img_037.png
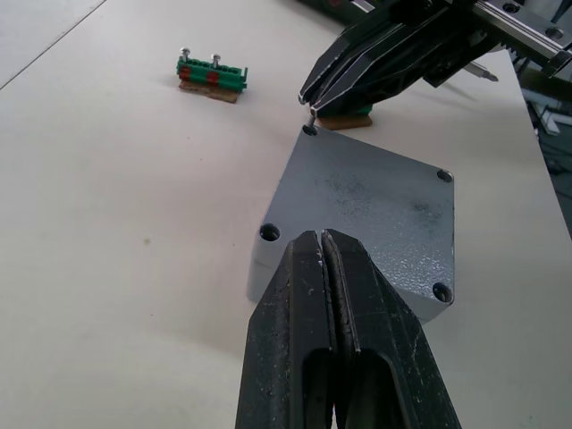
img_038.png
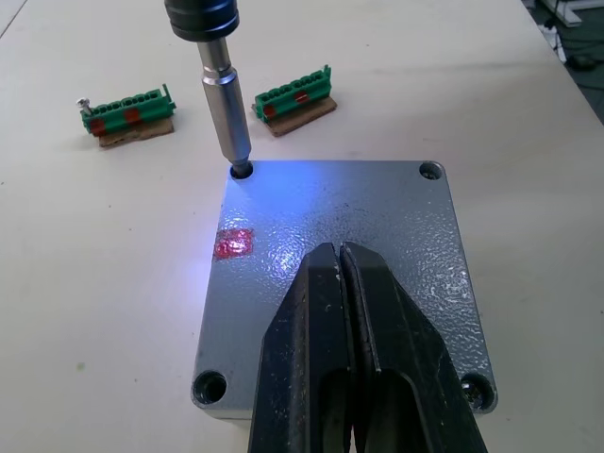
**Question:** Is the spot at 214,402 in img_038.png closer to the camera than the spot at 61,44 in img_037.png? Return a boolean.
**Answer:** True

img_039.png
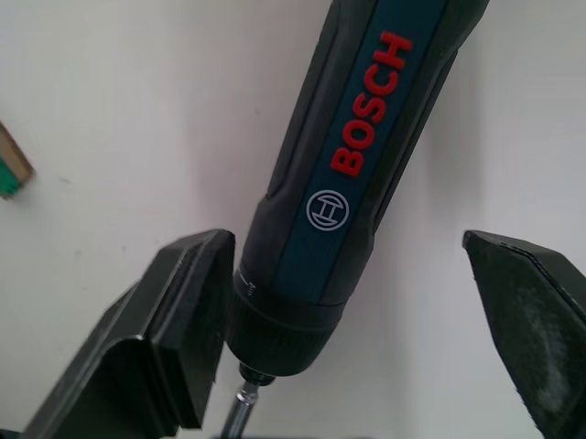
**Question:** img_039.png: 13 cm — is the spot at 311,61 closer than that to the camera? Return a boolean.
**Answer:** True

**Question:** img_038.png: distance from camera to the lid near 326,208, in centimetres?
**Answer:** 11.2 cm.

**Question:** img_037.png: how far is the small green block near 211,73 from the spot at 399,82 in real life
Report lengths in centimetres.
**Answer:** 13.0 cm.

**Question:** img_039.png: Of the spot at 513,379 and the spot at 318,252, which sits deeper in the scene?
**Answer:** The spot at 318,252.

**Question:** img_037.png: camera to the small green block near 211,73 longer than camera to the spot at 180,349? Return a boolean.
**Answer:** True

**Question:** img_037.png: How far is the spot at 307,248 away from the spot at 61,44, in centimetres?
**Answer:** 25.6 cm.

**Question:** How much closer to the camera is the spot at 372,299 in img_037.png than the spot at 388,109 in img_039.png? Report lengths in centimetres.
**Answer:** 2.6 cm.

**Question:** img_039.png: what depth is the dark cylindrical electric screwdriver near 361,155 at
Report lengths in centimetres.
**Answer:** 9.4 cm.

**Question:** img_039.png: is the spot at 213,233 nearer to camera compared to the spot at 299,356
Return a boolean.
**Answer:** True

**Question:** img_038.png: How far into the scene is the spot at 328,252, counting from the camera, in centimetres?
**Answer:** 9.8 cm.

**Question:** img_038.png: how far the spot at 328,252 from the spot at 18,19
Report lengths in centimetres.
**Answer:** 32.0 cm.

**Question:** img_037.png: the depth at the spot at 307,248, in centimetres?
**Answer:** 8.0 cm.

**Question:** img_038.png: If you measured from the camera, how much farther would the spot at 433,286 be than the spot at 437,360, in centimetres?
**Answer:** 3.7 cm.

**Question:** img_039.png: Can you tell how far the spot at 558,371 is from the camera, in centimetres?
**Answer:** 6.4 cm.

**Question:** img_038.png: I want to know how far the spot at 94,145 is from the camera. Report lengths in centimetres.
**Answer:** 20.0 cm.

